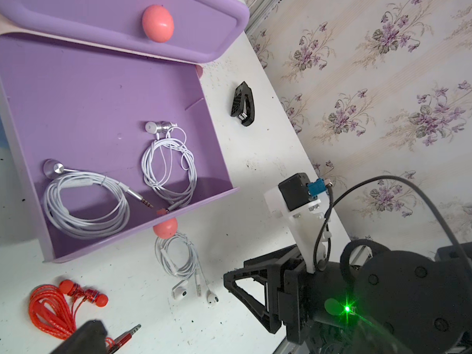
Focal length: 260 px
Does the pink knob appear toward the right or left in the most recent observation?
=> Left
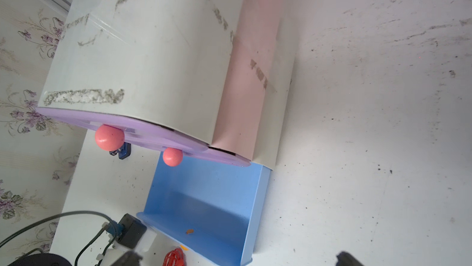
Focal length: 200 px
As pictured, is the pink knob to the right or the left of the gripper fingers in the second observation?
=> Left
